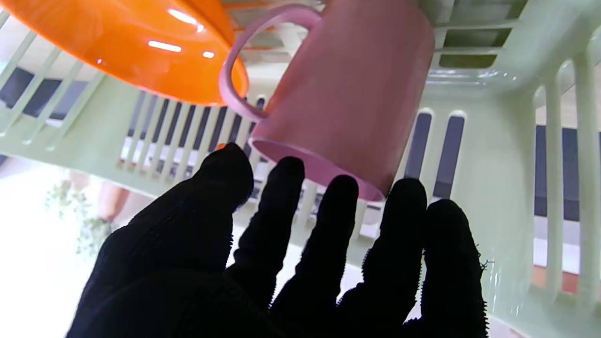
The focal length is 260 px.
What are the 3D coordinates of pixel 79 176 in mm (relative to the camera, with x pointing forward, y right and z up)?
(578, -484, -6)

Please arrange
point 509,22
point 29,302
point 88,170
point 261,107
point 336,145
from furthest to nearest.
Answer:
point 29,302, point 88,170, point 261,107, point 509,22, point 336,145

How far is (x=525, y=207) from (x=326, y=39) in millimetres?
138

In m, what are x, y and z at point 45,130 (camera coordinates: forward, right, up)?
(0.269, -0.263, 0.046)

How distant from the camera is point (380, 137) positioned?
0.108 metres

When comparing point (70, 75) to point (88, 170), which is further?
point (88, 170)

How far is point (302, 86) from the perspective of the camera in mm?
114

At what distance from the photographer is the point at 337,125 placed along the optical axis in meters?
0.105

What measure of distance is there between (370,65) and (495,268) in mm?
131

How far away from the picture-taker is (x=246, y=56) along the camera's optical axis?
0.226 m

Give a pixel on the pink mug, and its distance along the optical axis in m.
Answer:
[348, 93], 0.107 m

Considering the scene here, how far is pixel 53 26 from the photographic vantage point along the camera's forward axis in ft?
0.537

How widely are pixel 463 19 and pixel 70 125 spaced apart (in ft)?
1.216

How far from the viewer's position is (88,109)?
289 millimetres

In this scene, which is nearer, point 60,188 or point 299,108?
point 299,108

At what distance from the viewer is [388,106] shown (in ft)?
0.361

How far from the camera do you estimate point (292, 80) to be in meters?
0.120

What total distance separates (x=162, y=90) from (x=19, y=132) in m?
0.170
